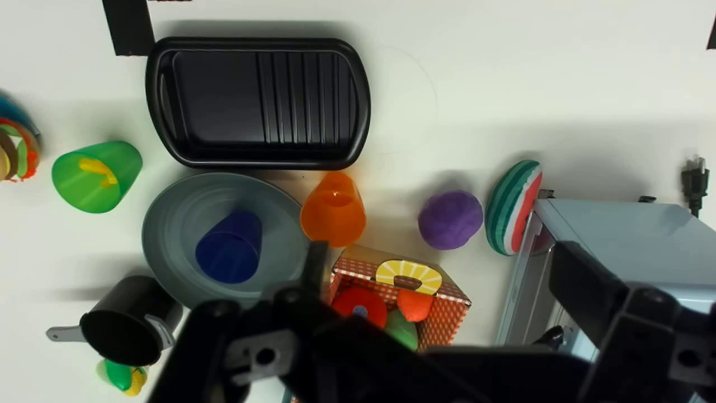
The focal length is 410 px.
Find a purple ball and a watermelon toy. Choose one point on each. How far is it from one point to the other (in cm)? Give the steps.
Purple ball: at (450, 219), depth ≈ 49.8 cm
Watermelon toy: at (510, 207), depth ≈ 50.1 cm
Difference in the image plane ≈ 7.5 cm
Depth difference = 50.1 - 49.8 = 0.3 cm
Total distance = √(difference in the image plane² + depth difference²) = √(7.5² + 0.3²) = 7.5 cm
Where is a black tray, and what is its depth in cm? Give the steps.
Location: (224, 95)
Edge pixels: (147, 102), (370, 104)
Span in pixels = √((370 - 147)² + (104 - 102)²) = 223 px
True span ≈ 25.7 cm
Depth = focal length × true span / span in pixels = 410 × 25.7 / 223 = 47.3 cm
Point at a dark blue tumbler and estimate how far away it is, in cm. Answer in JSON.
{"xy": [230, 248], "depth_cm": 48.9}
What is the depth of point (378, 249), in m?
0.598
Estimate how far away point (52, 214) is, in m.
0.582
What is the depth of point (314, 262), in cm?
13.7
